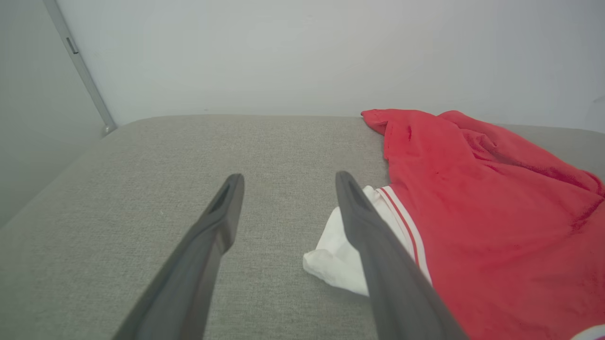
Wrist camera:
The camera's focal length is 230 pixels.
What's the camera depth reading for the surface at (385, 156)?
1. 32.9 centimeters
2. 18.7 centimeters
1
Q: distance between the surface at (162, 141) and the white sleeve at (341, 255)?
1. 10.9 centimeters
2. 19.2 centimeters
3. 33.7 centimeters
3
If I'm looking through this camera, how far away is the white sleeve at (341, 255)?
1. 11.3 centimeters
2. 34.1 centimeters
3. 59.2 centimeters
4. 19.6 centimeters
4
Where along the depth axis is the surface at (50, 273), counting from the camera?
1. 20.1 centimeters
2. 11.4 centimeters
1
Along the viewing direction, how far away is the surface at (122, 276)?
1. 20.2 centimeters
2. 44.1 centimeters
1
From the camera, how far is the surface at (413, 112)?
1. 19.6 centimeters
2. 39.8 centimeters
2
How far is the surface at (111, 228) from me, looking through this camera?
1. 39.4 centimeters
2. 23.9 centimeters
2
